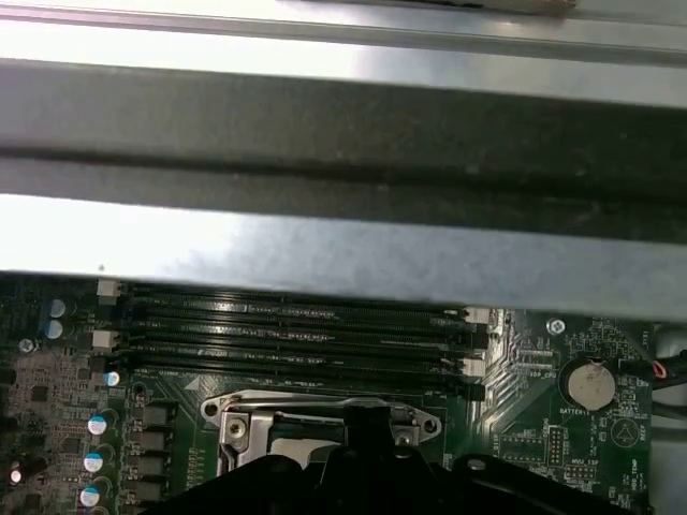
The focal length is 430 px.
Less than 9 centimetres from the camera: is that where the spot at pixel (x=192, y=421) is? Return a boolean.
false
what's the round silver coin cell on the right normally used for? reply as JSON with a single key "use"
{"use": "keeping the clock and BIOS settings powered when the machine is off"}
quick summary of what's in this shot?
A computer motherboard with memory slots, a CPU socket and a coin cell, partly hidden behind a wide grey metal rail, with dark gripper parts at the bottom edge.
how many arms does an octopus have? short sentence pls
An octopus has eight arms.
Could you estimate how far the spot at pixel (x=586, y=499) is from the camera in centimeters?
approximately 9.0 centimetres
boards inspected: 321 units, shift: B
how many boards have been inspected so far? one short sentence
321 units have been inspected.
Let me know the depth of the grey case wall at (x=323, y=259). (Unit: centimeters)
approximately 3.7 centimetres
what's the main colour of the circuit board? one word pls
Green
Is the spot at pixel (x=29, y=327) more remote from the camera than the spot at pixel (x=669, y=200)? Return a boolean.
true
